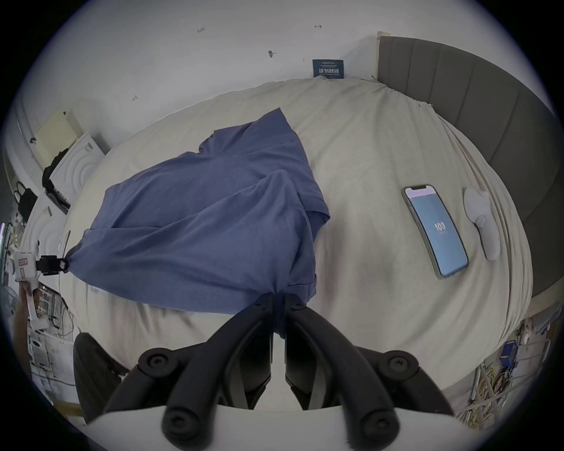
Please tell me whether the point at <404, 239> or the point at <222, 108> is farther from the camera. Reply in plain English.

It's the point at <222, 108>.

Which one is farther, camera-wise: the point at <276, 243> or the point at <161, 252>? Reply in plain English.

The point at <161, 252> lies farther out.

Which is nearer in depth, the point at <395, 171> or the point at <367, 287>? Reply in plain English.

I'd say the point at <367, 287>.

